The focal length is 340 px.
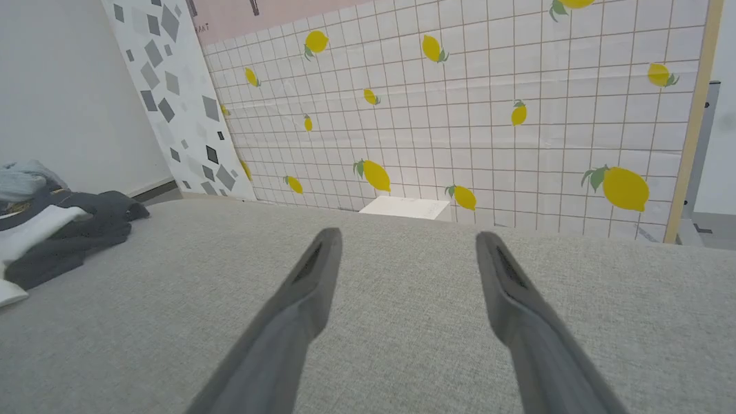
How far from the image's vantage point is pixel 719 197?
703 mm

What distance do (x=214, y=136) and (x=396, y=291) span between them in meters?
1.293

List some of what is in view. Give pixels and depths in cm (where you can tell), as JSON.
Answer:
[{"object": "lemon-print tiled panel", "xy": [472, 99], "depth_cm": 73.8}, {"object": "garment", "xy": [16, 237], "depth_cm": 35.3}, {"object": "small white box", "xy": [406, 207]}]

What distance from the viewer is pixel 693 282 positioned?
19.2cm

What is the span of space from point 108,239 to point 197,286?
0.667 feet

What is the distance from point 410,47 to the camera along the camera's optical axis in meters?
0.767

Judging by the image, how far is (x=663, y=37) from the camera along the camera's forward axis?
0.517m

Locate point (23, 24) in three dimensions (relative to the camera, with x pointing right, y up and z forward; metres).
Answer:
(-1.464, 0.776, 1.470)

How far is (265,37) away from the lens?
0.981m

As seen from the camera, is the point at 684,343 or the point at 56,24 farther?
the point at 56,24

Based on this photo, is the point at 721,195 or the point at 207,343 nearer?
the point at 207,343

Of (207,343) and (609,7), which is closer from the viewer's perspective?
(207,343)

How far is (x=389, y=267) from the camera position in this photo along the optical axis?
26.2cm

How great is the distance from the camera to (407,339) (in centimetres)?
19.0

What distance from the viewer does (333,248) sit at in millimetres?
105

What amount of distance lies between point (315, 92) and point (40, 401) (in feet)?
2.909

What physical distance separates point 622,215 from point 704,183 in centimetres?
25.5

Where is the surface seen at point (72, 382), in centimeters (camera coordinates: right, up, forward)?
(-17.7, -10.5, 21.0)
